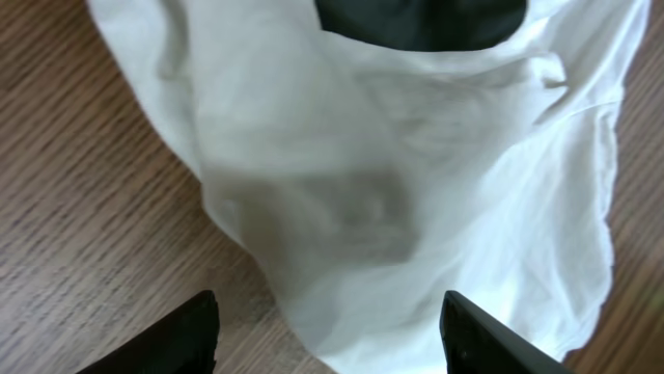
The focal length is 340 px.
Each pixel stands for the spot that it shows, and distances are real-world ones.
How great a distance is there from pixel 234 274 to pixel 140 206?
0.04 meters

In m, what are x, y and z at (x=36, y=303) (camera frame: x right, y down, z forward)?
(-0.092, 0.036, 0.104)

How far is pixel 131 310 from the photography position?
0.11m

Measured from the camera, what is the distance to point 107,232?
0.354 ft

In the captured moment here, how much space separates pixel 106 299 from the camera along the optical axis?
0.362ft

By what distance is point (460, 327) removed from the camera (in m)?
0.08

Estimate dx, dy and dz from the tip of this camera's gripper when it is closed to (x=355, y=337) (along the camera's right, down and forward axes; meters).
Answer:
(0.010, 0.024, 0.035)

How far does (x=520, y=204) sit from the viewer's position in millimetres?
151

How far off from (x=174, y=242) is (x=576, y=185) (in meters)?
0.17

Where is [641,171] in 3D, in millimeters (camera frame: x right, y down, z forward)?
(171, -9, 184)

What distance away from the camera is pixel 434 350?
0.14 m

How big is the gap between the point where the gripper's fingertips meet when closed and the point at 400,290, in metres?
0.05

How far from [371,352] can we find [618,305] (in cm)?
15.9

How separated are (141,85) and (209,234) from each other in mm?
52

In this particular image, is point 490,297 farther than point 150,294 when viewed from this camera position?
Yes

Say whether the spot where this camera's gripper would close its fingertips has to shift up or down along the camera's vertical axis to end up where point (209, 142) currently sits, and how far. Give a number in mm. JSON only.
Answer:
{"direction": "up", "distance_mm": 47}

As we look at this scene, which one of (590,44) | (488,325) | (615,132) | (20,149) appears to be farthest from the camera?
(615,132)

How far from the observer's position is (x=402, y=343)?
139 millimetres

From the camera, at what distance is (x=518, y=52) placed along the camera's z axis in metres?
0.14

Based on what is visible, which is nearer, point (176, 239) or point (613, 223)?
point (176, 239)

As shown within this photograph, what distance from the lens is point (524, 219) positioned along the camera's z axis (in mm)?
152

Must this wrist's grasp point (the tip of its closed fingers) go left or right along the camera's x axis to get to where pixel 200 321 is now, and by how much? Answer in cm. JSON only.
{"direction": "left", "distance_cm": 3.2}

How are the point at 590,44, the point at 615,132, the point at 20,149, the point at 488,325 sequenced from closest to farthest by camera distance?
the point at 488,325, the point at 20,149, the point at 590,44, the point at 615,132

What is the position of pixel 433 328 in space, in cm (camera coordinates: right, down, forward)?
(4.3, 5.9, 14.1)

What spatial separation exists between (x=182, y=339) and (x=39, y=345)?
0.231ft

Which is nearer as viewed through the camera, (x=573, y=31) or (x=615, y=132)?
(x=573, y=31)

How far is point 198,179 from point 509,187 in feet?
0.42
